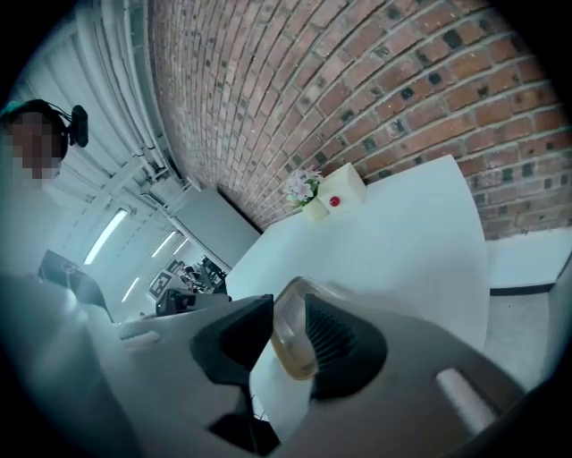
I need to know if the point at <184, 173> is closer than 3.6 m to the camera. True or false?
True.
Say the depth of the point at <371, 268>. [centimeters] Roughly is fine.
20 cm.
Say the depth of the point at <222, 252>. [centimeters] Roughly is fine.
123 cm.
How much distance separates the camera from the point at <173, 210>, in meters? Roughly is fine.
1.58 m.
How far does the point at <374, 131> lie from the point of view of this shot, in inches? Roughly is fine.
11 in.
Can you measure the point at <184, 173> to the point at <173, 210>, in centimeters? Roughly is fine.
80 cm.
